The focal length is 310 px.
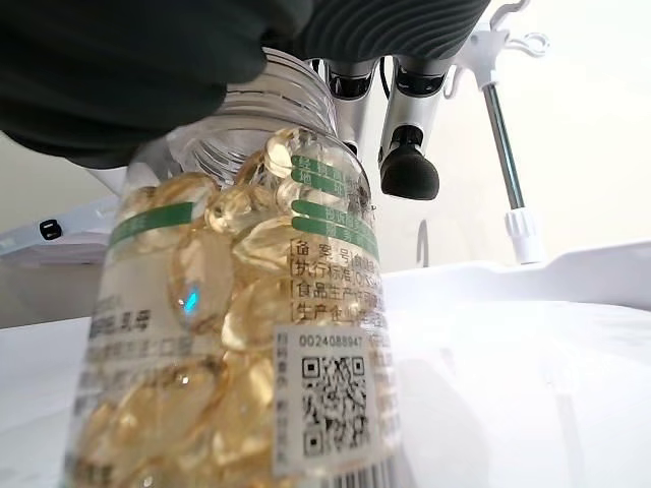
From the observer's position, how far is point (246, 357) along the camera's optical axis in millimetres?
82

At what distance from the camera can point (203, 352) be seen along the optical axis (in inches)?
3.20

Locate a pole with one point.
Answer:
(505, 151)

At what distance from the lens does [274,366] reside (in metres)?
0.083

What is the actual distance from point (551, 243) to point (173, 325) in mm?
603

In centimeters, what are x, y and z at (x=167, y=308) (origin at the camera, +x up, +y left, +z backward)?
(-1.6, 4.1, -8.3)

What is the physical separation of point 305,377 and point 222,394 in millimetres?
21

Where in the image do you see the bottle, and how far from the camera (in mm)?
[238,336], 83 mm

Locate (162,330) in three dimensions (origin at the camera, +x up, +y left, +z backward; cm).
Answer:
(-2.2, 4.2, -8.2)

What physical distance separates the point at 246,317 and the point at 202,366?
0.052 ft

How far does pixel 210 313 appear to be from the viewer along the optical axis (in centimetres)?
8.3

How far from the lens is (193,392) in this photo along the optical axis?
7.8 cm

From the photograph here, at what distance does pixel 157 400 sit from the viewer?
0.252ft

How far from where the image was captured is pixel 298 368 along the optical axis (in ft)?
0.275

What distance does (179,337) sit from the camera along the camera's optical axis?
8.1 centimetres
